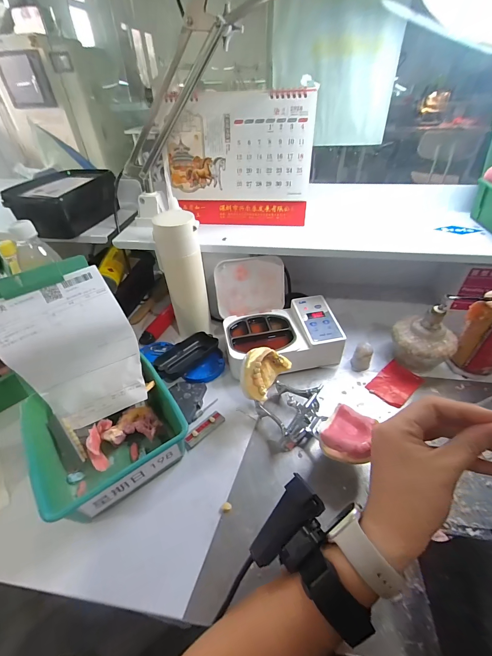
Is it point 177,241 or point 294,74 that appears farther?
point 294,74

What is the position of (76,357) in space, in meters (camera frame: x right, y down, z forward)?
(-0.235, 0.042, 0.401)

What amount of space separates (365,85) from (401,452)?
580 millimetres

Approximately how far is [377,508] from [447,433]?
0.094 metres

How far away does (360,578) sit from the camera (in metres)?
0.213

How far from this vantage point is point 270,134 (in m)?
0.463

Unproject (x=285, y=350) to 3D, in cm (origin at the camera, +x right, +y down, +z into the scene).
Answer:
(6.2, 3.6, 45.7)

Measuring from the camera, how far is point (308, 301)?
0.522 metres

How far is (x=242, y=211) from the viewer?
529 millimetres

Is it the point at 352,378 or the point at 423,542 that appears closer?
the point at 423,542

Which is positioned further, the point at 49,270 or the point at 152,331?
the point at 152,331

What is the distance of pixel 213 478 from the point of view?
0.361 metres

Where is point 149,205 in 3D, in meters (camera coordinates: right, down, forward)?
(-0.177, -0.224, 0.531)

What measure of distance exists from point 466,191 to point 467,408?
45.6 centimetres

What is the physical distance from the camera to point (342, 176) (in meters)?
0.561

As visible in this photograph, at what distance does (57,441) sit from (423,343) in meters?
0.549

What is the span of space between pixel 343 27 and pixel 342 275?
1.735 feet

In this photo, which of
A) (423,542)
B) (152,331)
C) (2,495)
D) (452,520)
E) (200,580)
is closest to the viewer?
(423,542)

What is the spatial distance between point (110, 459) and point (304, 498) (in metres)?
0.263

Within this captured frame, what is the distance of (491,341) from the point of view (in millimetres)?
412

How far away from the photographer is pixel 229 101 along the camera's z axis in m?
0.452

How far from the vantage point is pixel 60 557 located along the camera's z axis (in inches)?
12.42

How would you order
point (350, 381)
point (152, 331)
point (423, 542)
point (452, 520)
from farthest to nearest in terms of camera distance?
1. point (152, 331)
2. point (350, 381)
3. point (452, 520)
4. point (423, 542)
